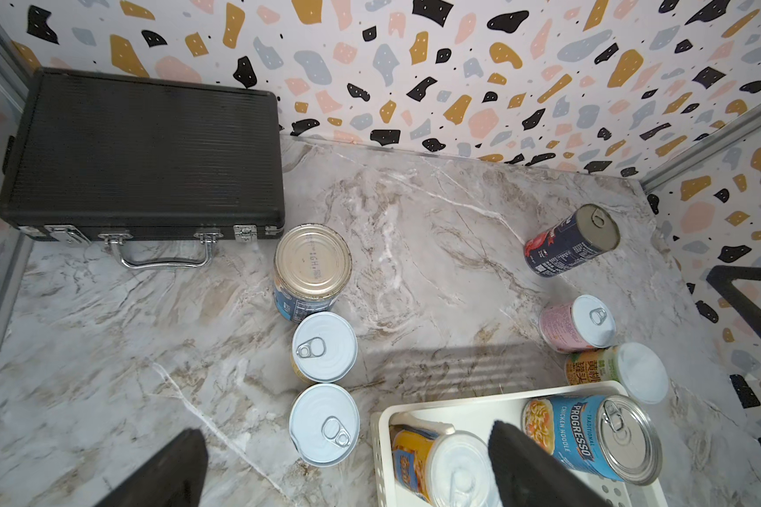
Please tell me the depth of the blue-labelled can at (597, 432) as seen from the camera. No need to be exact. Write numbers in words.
thirteen inches
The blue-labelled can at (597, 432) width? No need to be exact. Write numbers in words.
three inches
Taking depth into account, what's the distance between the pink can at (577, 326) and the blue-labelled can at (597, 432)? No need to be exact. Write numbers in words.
six inches
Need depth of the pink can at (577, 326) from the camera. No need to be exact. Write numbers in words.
seventeen inches
